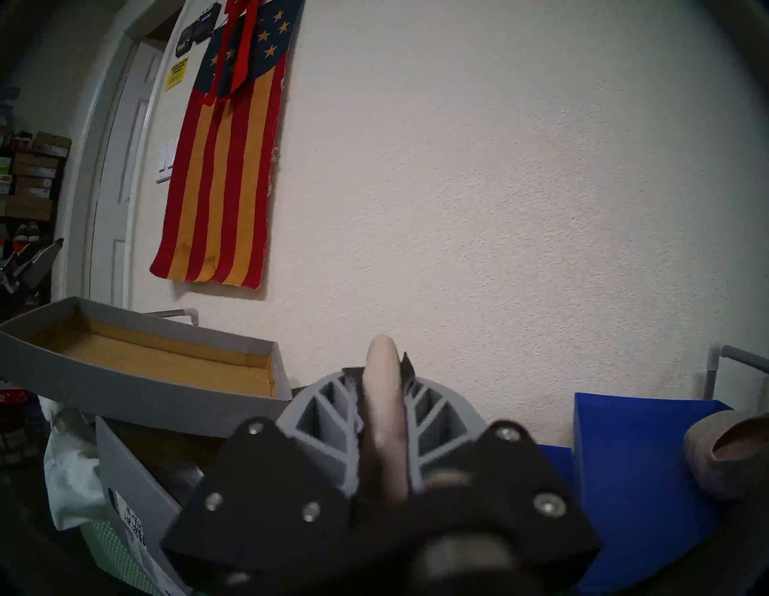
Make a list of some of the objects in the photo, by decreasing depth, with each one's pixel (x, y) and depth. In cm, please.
white door: [110, 223]; 126.0 cm
yellow sign: [176, 73]; 73.8 cm
black wall device: [184, 43]; 71.6 cm
American flag: [215, 226]; 61.4 cm
gray shoebox: [122, 476]; 18.1 cm

